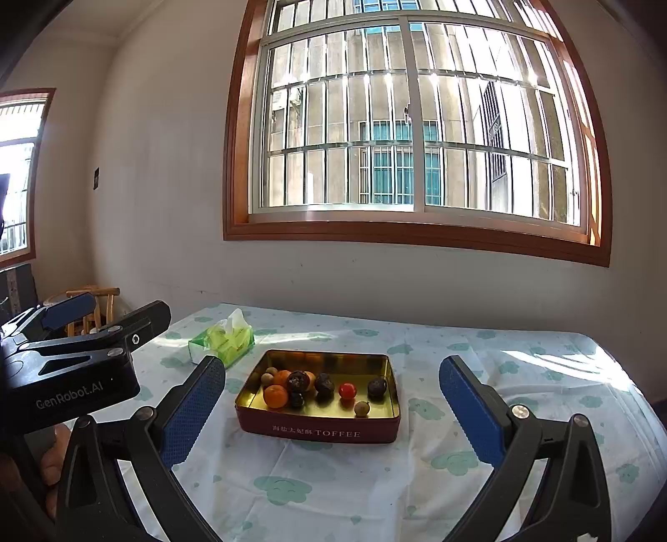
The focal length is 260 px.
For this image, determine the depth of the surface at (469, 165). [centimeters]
82.9
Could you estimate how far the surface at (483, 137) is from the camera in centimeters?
77.4
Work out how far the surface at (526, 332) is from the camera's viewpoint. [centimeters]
60.2
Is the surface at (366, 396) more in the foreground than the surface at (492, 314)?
Yes
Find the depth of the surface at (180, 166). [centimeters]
103.5
